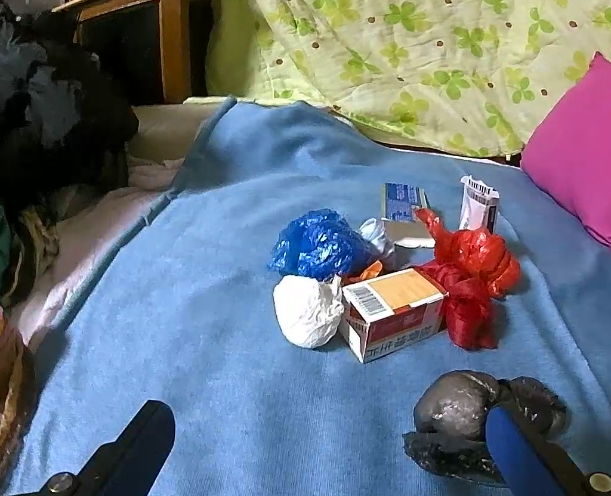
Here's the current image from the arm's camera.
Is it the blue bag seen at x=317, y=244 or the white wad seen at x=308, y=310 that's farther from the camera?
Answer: blue bag
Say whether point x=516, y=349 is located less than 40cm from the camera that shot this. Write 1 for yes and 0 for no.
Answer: 1
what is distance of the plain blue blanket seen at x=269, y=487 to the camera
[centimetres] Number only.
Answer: 19
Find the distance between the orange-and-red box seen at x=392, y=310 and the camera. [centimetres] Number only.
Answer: 26
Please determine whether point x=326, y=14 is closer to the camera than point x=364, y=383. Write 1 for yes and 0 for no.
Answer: 0
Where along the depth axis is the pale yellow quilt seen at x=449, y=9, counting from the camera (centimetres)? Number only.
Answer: 81
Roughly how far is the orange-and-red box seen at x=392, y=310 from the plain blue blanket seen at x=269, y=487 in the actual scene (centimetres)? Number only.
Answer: 15
